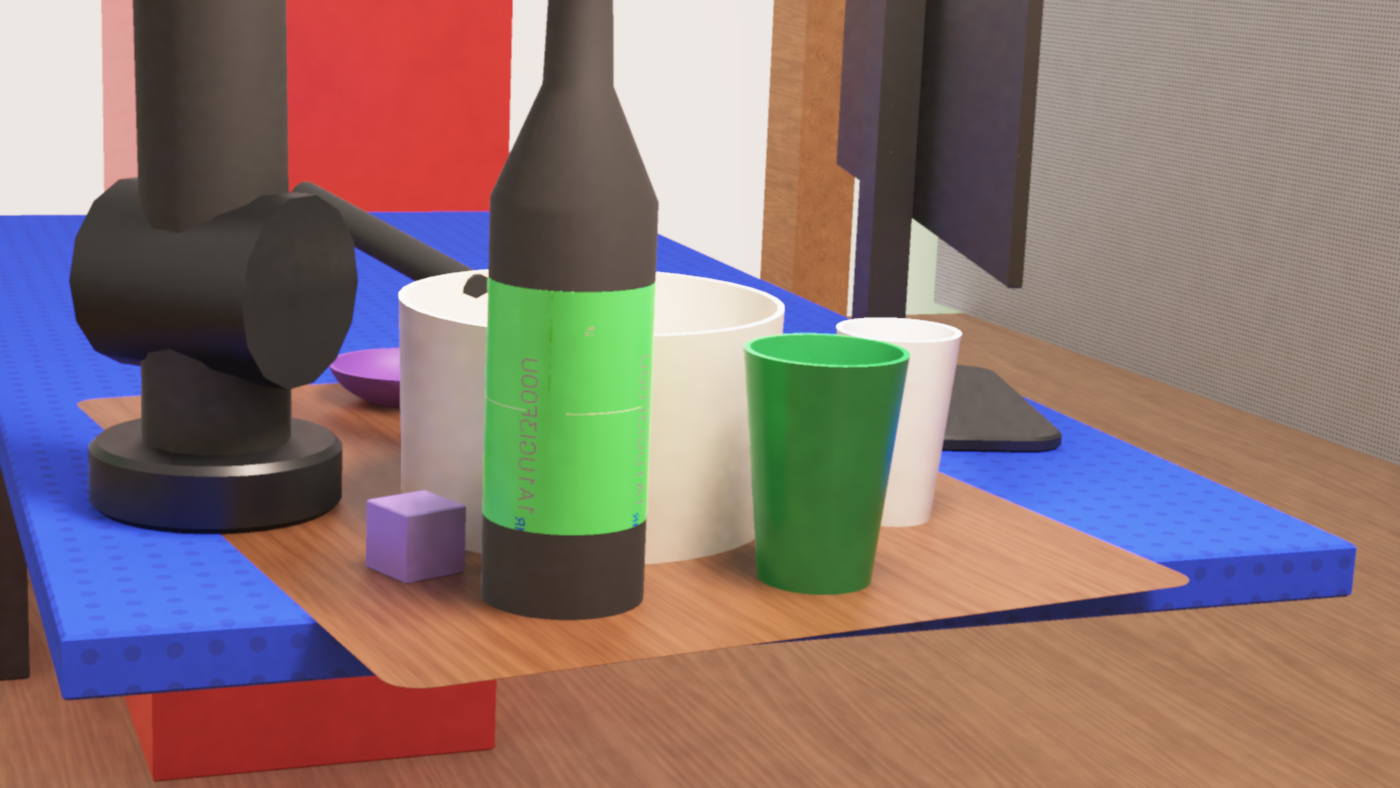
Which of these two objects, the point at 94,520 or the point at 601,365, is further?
the point at 94,520

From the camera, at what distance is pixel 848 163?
1644 mm

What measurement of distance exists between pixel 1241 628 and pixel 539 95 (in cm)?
287.2

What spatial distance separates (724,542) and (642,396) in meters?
0.143

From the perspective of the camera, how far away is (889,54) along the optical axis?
54.29 inches

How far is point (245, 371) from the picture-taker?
1.109m

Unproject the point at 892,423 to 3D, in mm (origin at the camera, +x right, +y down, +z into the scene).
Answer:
(91, 14, 1051)

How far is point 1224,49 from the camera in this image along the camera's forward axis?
5289 mm

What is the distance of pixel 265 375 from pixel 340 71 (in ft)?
5.475

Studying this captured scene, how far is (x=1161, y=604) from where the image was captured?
1153mm

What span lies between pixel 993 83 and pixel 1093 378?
447.1 centimetres

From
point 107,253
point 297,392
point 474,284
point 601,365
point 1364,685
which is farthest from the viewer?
point 1364,685

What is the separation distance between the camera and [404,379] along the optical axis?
113.5 cm

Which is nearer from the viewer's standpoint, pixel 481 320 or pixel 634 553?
pixel 634 553

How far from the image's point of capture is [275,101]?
1.111 meters

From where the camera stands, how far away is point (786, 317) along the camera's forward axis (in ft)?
5.833

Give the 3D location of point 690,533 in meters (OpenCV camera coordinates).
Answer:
(-0.005, 0.069, 1.104)
